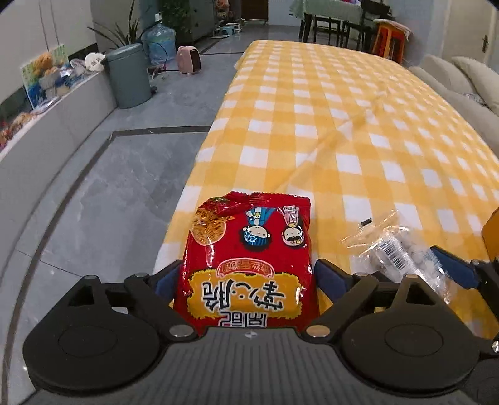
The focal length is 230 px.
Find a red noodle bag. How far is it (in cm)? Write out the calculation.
Position in the image: (246, 273)
Edge pixels: (182, 263), (310, 259)
Apparent span = sqrt((310 - 182)^2 + (263 - 259)^2) = 128 px
Physical span: about 7.7 cm
Distance = focal length * physical span / apparent span = 230 * 7.7 / 128 = 13.8 cm
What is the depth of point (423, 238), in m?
0.167
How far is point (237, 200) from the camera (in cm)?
15.9
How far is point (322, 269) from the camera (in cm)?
12.8
